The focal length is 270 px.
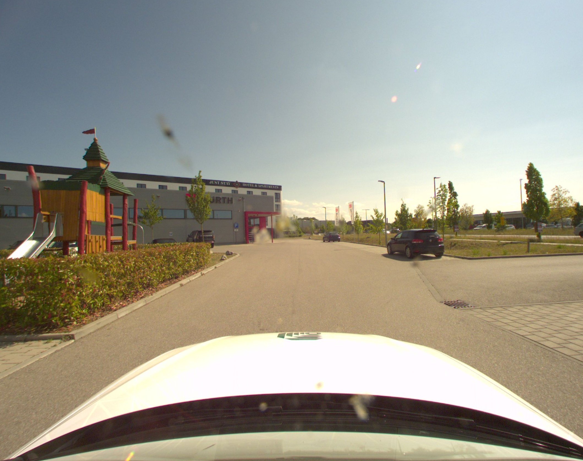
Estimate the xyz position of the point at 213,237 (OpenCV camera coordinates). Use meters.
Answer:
(-8.17, 0.76, 27.97)

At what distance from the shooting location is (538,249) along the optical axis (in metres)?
14.0

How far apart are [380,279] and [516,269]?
481cm

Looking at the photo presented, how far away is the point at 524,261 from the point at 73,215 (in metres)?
16.4

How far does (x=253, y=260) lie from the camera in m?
14.7

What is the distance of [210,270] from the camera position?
432 inches

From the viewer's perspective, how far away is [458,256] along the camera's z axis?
42.0ft

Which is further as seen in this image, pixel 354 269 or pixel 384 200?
pixel 384 200

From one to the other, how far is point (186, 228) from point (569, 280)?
32.5 metres

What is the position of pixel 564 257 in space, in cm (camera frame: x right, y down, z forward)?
(1149, 113, 1108)

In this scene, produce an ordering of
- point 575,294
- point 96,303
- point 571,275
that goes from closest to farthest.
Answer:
point 96,303, point 575,294, point 571,275

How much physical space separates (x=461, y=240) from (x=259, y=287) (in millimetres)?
25506

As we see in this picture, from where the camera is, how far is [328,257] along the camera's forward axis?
591 inches

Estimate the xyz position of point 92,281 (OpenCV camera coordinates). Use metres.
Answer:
(-3.51, 0.88, 4.74)

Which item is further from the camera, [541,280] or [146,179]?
[146,179]

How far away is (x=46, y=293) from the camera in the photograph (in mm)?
4244

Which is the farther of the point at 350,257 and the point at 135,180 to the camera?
the point at 135,180

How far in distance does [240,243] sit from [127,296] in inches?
1196

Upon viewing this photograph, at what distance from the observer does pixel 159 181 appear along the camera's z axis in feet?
190

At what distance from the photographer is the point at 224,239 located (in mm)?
34965

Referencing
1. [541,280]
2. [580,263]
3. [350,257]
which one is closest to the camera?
[541,280]

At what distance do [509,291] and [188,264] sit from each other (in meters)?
9.12

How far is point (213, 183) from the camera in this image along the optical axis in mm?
64267
